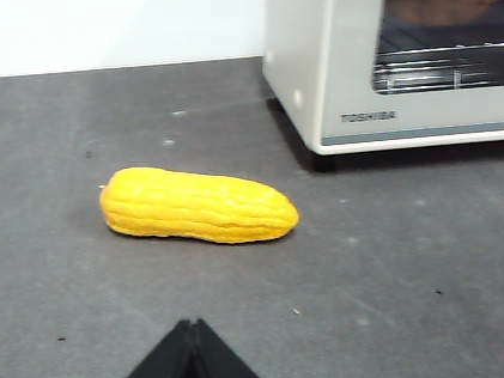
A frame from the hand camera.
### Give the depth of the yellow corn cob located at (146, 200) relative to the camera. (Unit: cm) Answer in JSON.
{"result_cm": 35.9}

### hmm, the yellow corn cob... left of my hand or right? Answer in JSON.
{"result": "left"}

